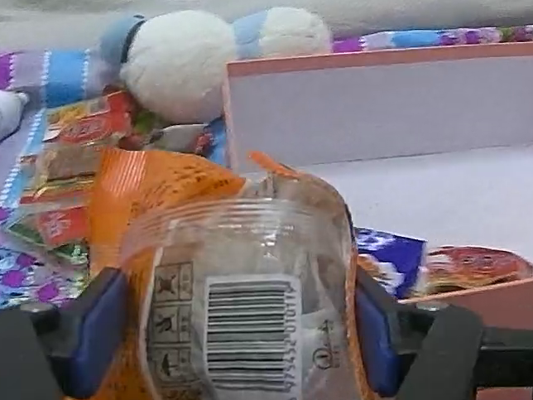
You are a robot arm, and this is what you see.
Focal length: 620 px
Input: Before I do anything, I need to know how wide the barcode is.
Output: About 1.8 cm
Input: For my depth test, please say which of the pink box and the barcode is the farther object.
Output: The pink box
